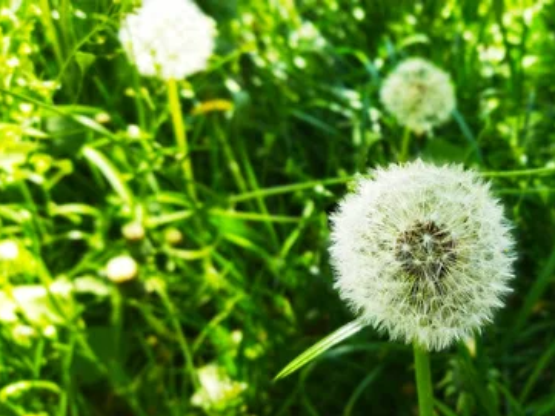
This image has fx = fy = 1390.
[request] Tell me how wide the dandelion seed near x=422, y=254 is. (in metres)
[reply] 0.048 meters
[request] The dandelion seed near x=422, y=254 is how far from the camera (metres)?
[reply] 0.367 meters
